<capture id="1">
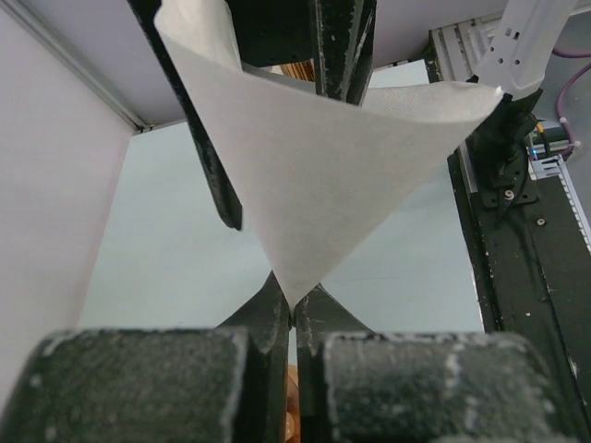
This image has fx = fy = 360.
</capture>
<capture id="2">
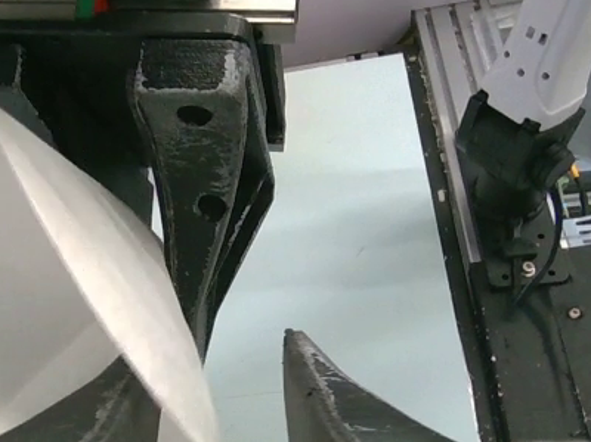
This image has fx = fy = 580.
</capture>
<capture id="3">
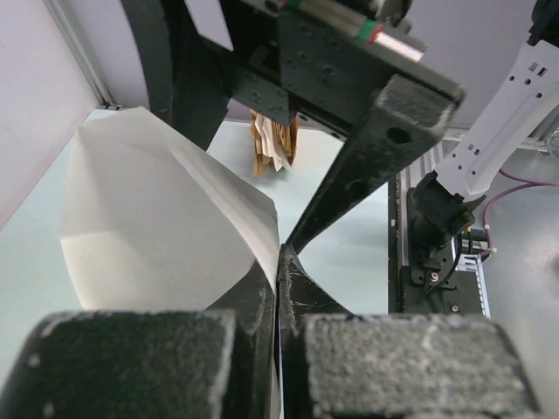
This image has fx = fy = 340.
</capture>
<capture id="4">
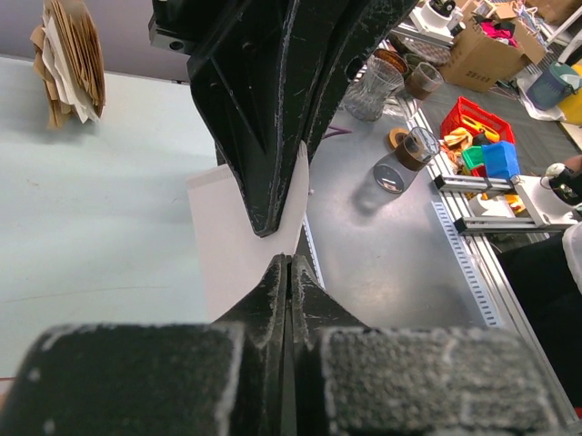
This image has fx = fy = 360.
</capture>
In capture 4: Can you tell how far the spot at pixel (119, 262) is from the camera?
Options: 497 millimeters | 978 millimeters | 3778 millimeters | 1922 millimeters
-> 497 millimeters
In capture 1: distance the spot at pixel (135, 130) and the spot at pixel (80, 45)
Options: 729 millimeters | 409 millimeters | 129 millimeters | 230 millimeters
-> 230 millimeters
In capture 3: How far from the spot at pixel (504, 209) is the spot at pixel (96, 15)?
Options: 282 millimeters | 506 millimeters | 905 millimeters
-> 905 millimeters
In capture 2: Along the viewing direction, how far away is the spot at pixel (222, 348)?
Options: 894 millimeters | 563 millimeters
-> 563 millimeters
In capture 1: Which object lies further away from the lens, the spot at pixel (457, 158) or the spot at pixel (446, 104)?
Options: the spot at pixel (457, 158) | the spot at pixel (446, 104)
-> the spot at pixel (457, 158)
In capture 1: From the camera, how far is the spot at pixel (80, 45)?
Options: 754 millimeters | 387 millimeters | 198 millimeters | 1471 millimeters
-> 754 millimeters
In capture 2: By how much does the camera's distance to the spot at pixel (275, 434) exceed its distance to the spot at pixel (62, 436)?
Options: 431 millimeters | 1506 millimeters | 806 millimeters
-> 431 millimeters
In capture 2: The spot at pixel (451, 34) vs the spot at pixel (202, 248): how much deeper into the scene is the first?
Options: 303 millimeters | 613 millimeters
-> 613 millimeters
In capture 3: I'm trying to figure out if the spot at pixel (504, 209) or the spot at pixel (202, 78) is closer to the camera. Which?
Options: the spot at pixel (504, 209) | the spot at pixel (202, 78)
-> the spot at pixel (202, 78)
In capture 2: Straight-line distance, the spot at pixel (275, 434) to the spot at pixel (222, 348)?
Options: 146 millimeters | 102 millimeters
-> 102 millimeters
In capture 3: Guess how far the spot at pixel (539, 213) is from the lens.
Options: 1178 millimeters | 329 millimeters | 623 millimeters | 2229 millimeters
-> 623 millimeters
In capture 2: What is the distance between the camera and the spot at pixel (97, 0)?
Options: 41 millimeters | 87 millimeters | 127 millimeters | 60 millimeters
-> 127 millimeters
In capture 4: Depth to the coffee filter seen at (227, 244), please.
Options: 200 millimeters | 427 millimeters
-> 200 millimeters
